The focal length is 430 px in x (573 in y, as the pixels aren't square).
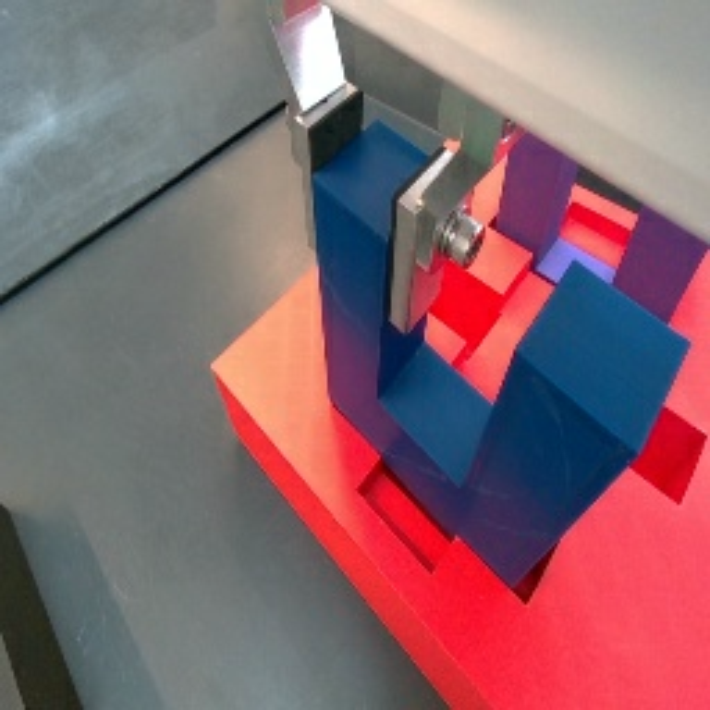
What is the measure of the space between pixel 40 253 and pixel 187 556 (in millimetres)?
250

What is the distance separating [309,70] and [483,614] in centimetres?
15.3

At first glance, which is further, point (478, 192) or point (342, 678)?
point (478, 192)

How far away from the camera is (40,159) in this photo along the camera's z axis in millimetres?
358

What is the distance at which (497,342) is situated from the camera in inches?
9.26

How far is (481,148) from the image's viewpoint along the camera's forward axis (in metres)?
0.109

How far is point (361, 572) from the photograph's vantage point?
194mm

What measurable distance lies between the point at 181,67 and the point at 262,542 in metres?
0.357

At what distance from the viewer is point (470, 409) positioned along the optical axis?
17.4 cm

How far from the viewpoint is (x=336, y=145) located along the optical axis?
13.7 centimetres

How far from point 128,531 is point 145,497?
16mm

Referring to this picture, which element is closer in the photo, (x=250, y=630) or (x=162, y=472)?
(x=250, y=630)

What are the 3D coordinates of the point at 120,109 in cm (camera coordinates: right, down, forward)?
(-20.6, -16.7, 38.9)

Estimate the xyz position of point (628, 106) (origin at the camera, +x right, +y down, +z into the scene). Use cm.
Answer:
(3.9, -2.6, 6.0)

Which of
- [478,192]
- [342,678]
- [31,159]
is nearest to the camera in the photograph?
[342,678]

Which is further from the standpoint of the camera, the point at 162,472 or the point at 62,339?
the point at 62,339

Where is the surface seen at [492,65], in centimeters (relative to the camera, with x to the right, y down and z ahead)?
(2.4, -3.6, 7.1)

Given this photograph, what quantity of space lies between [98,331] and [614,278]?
13.51 inches

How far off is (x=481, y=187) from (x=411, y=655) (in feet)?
0.715

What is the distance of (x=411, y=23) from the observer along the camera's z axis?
78 millimetres

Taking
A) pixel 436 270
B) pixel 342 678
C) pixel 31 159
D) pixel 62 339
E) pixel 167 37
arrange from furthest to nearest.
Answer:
pixel 167 37 > pixel 31 159 > pixel 62 339 > pixel 342 678 > pixel 436 270

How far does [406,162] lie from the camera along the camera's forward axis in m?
0.136

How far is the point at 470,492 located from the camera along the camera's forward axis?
0.153 metres
